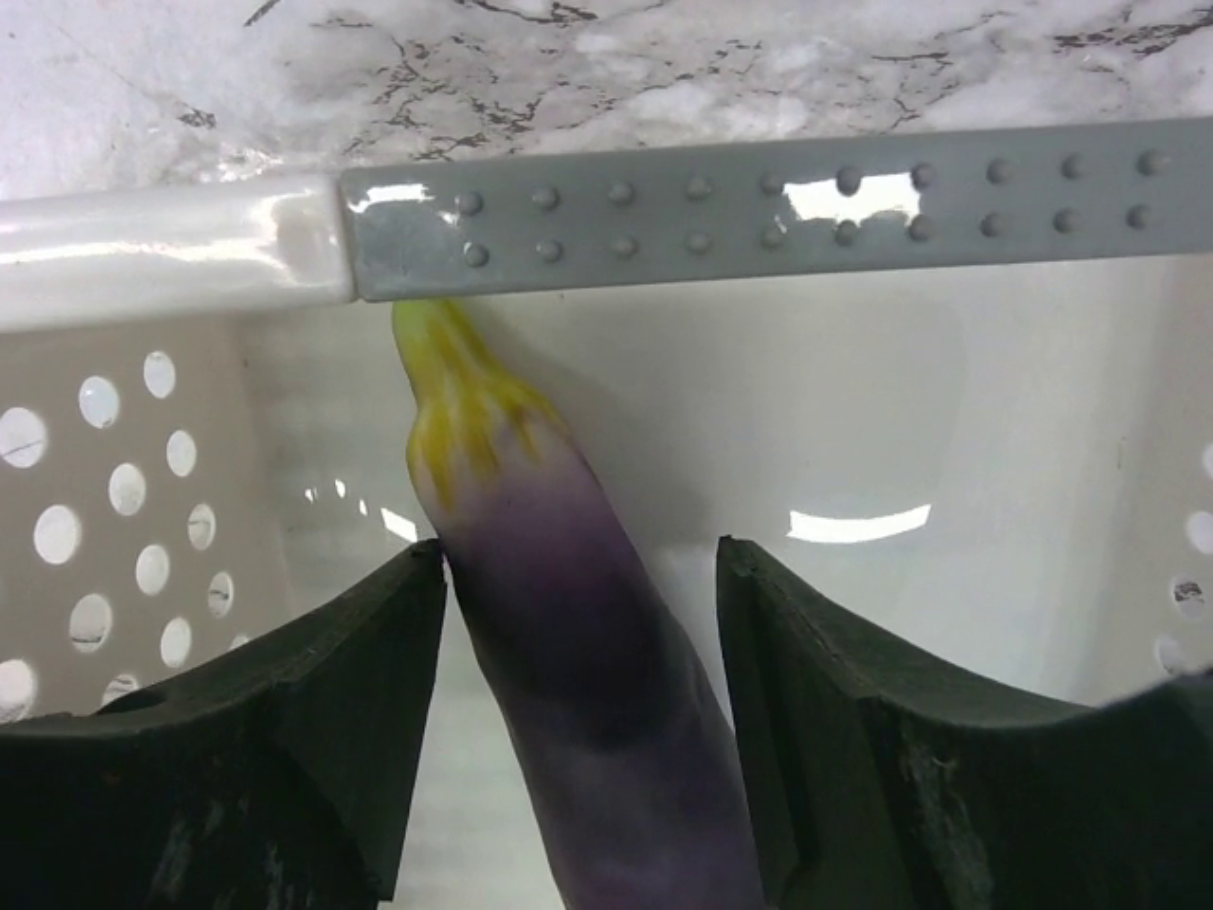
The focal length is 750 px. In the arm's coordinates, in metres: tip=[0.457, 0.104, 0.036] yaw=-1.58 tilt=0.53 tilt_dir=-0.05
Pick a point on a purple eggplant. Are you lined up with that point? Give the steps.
Purple eggplant: pixel (626, 749)
Spot straight below the gripper: (583, 557)
Gap right in the picture ≈ 0.007 m
Gap up in the picture ≈ -0.022 m
Picture right, in the arm's axes = (cos(yaw), sin(yaw)) = (cos(-1.58), sin(-1.58)) = (-0.009, -1.000)
Picture up, in the arm's axes = (-sin(yaw), cos(yaw)) = (1.000, -0.009)
Move = gap right × picture right + gap up × picture up = 0.007 × (-0.009, -1.000) + (-0.022) × (1.000, -0.009) = (-0.022, -0.007) m
Goal = tip + move = (0.457, 0.104) + (-0.022, -0.007) = (0.435, 0.097) m
Length of the move = √((-0.022)² + (-0.007)²) = 0.023 m
Lined up (within 0.02 m)? 0.023 ≥ 0.02, so no
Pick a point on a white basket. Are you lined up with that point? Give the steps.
White basket: pixel (971, 450)
Spot straight below the gripper: (583, 557)
Gap right in the picture ≈ 0.084 m
Gap up in the picture ≈ 0.015 m
Picture right, in the arm's axes = (cos(yaw), sin(yaw)) = (cos(-1.58), sin(-1.58)) = (-0.009, -1.000)
Picture up, in the arm's axes = (-sin(yaw), cos(yaw)) = (1.000, -0.009)
Move = gap right × picture right + gap up × picture up = 0.084 × (-0.009, -1.000) + 0.015 × (1.000, -0.009) = (0.014, -0.084) m
Goal = tip + move = (0.457, 0.104) + (0.014, -0.084) = (0.471, 0.020) m
Length of the move = √(0.014² + (-0.084)²) = 0.085 m
Lined up (within 0.02 m)? 0.085 ≥ 0.02, so no
